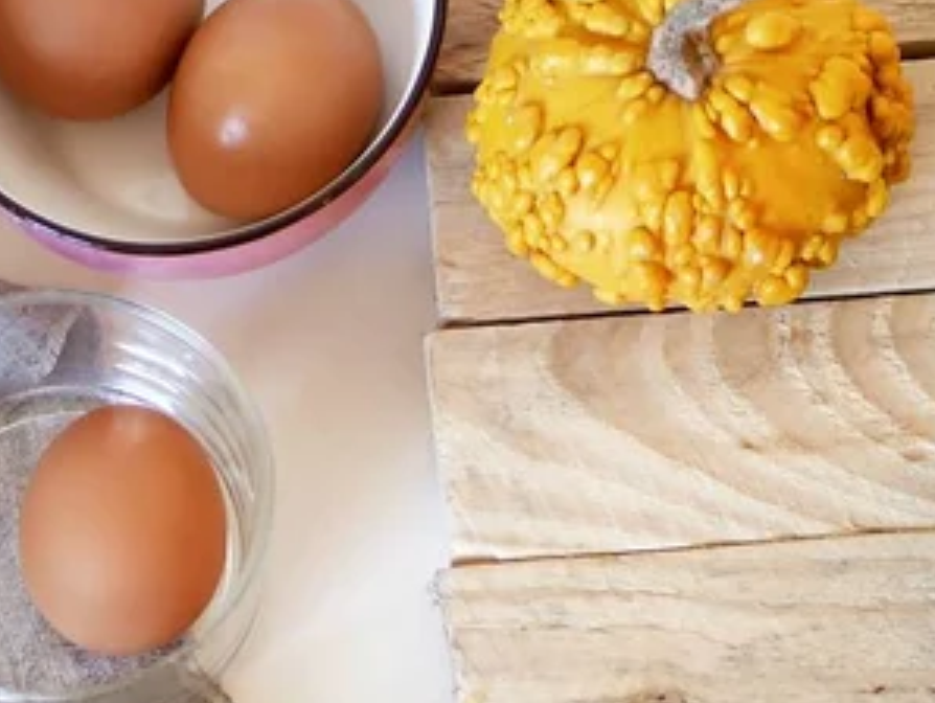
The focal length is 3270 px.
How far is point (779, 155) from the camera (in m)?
0.70
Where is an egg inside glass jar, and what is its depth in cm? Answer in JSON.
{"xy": [123, 531], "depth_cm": 71.3}
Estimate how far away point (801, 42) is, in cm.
70.8
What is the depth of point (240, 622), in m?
0.74
